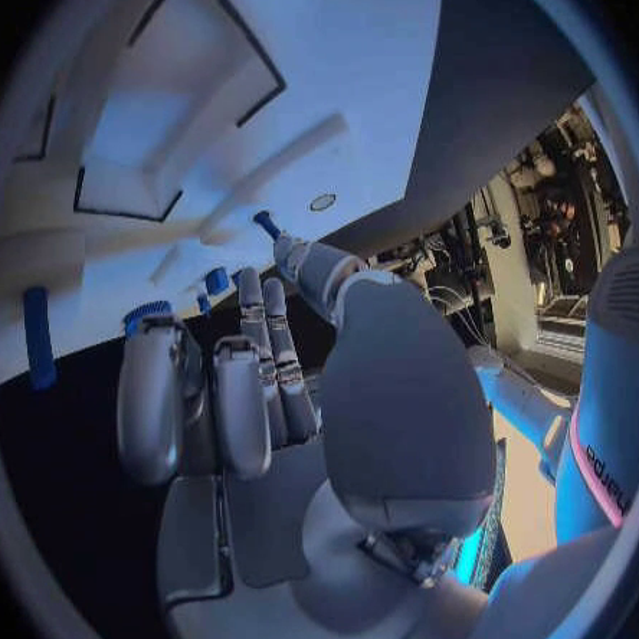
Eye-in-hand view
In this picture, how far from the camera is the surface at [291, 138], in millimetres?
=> roughly 79 millimetres
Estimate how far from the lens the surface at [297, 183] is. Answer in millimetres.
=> roughly 111 millimetres
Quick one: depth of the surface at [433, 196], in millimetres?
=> roughly 237 millimetres
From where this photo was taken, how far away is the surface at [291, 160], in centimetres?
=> roughly 9.0 centimetres
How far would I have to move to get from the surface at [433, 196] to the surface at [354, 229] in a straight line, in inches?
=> roughly 5.1 inches
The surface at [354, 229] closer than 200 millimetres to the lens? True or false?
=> false
